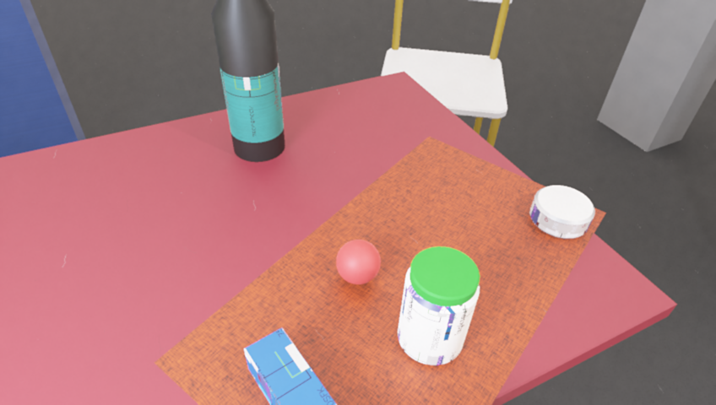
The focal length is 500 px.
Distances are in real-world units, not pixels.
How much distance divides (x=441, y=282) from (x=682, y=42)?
81.36 inches

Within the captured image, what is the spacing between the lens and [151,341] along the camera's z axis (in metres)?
0.57

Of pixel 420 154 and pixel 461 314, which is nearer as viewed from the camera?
pixel 461 314

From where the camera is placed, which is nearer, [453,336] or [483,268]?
[453,336]

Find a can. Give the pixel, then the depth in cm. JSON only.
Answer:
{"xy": [561, 212], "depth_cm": 70.7}

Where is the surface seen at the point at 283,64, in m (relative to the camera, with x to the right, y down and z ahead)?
(-0.423, -0.781, 2.811)

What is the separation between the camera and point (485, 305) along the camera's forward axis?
62.4 centimetres

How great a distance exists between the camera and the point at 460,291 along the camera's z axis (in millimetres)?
486

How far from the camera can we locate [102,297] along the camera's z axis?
2.020 ft

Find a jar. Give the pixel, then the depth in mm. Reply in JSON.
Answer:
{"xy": [437, 305], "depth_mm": 488}

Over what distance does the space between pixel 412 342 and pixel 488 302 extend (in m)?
0.14

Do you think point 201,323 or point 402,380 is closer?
point 402,380

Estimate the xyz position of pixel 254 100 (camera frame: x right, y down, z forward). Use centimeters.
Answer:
(-15.7, -15.4, 75.2)

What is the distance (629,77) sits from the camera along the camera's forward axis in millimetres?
2248

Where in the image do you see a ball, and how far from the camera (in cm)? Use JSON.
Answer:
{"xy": [358, 261], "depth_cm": 60.6}

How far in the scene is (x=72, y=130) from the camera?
5.476 ft

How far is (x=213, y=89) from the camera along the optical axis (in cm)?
257.8

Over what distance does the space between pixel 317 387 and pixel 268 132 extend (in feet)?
1.44

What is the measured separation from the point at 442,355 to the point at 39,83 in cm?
156.0

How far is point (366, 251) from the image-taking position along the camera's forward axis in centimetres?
61.3
